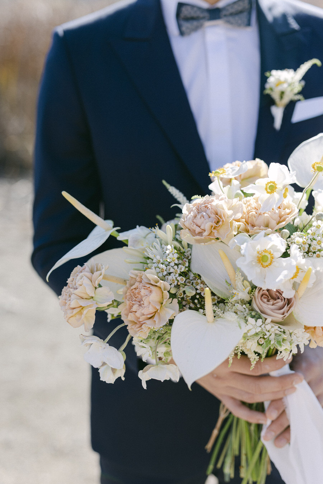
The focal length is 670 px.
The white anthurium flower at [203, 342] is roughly 9.1 cm across.
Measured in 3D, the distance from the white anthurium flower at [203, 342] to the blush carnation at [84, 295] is 15.8 cm.
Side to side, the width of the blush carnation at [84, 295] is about 8.3 cm.
